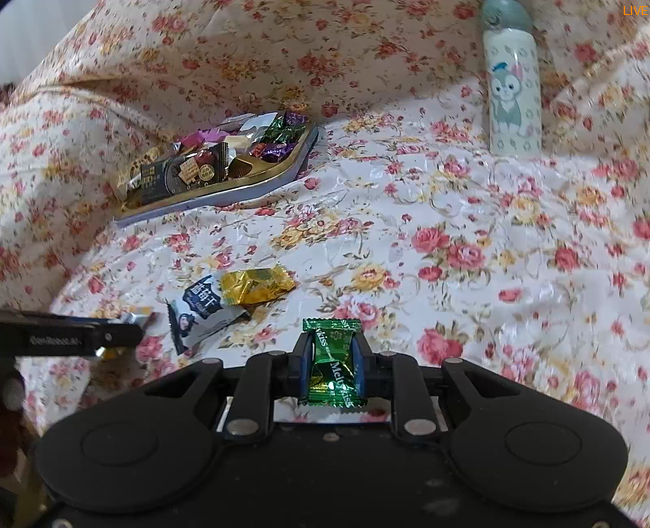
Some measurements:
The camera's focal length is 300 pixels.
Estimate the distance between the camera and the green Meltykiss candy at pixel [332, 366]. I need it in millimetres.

125 mm.

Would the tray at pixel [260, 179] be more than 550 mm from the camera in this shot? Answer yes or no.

No.

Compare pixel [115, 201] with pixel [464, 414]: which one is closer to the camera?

Pixel [464, 414].

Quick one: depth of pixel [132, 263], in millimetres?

302 mm.

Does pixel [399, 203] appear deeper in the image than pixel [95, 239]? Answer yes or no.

No.

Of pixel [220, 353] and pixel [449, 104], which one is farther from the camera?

Pixel [449, 104].

